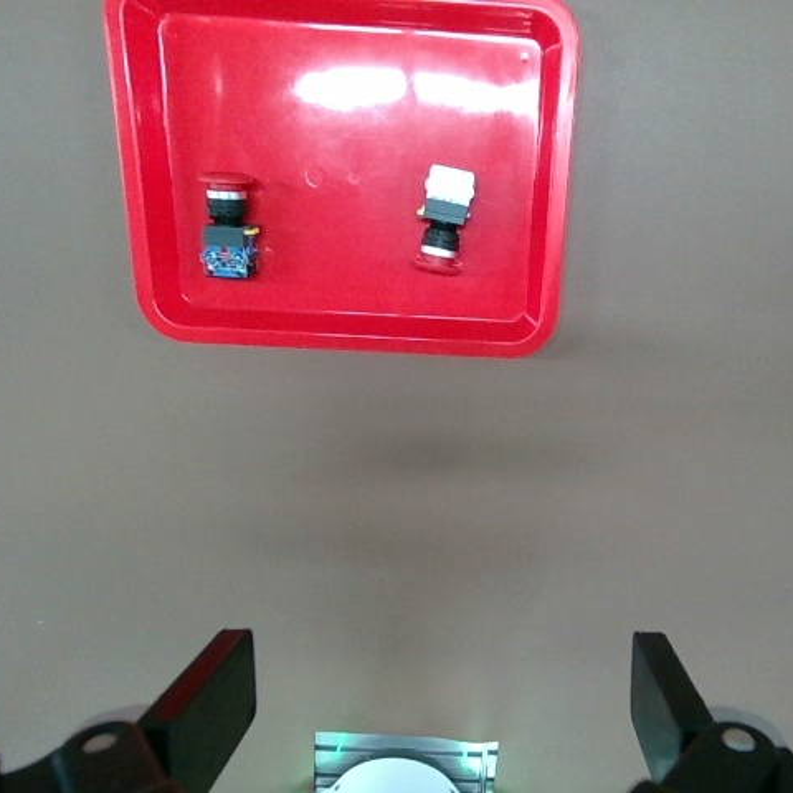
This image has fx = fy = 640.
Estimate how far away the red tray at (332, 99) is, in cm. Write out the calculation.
Actual size: about 33.1 cm
Edges: (124, 178), (567, 178)
Apparent size = 567 - 124 = 443 px
Distance = focal length * actual size / apparent size = 640 * 33.1 / 443 = 47.8 cm
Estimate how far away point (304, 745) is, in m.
0.680
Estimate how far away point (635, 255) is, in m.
0.524
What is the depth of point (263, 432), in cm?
56.8
